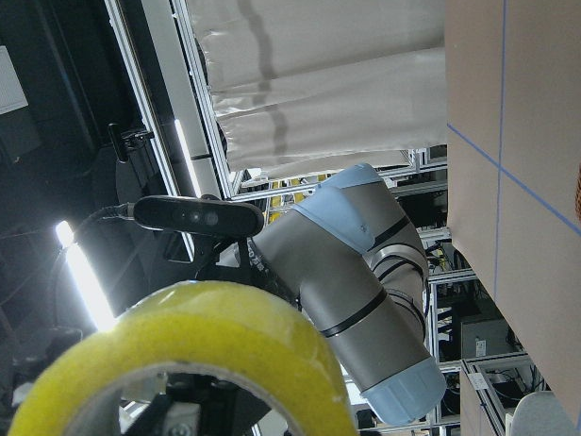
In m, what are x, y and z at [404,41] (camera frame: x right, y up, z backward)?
(0.466, 0.726, -1.777)

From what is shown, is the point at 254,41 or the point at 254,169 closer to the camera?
the point at 254,41

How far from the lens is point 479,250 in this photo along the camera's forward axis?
125.2 cm

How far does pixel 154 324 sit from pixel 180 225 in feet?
0.573

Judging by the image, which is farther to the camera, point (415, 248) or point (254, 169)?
point (254, 169)

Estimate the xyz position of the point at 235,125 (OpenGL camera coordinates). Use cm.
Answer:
(-25.3, 42.2, -199.5)

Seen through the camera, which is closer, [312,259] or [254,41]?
[312,259]

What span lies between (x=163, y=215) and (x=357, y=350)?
0.204 metres

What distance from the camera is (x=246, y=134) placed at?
6.609 feet

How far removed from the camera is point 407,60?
5.890 feet

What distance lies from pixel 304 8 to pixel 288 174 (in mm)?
759

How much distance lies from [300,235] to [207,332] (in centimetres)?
27.9

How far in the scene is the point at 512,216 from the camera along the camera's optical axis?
0.993 m

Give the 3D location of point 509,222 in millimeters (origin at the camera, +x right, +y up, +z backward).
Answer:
(512, -10, -1010)

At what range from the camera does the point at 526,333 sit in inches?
39.90

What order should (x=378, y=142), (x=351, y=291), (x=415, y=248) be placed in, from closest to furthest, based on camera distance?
(x=351, y=291), (x=415, y=248), (x=378, y=142)

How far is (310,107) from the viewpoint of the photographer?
1.933 metres

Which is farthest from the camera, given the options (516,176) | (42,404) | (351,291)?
(516,176)

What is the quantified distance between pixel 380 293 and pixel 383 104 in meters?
1.645

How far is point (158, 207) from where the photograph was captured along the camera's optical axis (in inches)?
11.37

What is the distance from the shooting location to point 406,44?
5.849ft

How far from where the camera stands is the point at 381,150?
2.006 m

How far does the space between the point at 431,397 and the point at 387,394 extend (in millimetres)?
37
